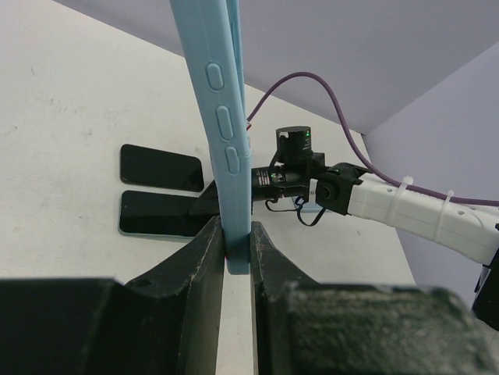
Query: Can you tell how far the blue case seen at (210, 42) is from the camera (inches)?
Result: ~3.1 in
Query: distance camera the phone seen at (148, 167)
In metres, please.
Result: ~0.508 m
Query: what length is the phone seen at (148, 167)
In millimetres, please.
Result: ~143 mm
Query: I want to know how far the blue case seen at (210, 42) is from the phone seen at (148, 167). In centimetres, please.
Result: ~45.6 cm
